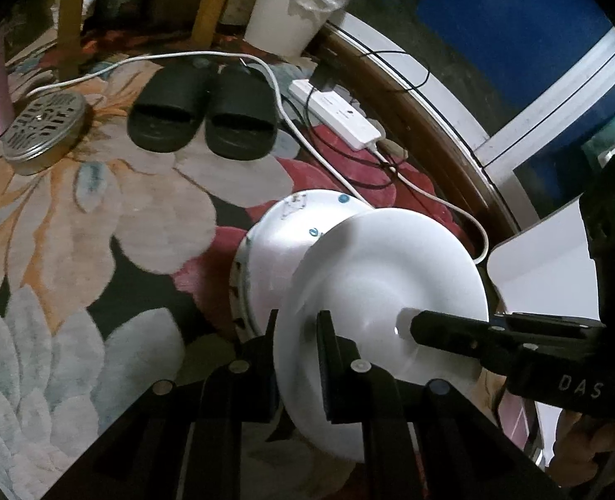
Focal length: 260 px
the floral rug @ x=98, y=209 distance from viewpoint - 0.195 metres
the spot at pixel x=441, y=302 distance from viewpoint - 0.129 metres
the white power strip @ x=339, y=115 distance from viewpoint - 0.401 metres
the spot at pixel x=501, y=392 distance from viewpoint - 0.343 metres
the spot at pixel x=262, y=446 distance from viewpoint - 0.177 metres
